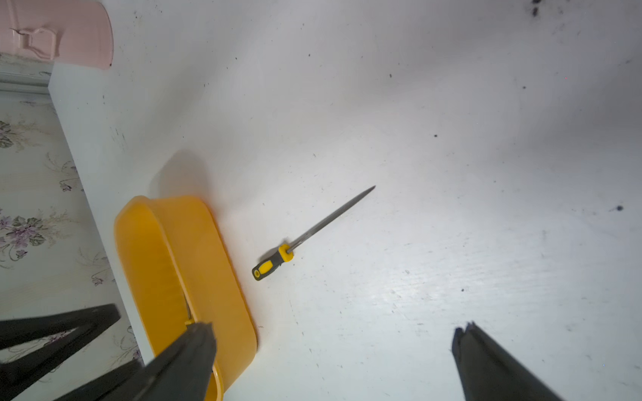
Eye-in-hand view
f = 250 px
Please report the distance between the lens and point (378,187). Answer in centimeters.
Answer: 20.1cm
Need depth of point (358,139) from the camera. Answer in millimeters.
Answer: 202mm
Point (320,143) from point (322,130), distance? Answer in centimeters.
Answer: 1.0cm
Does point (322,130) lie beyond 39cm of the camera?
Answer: No
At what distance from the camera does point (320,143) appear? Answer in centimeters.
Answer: 22.3cm
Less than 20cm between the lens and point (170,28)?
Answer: No
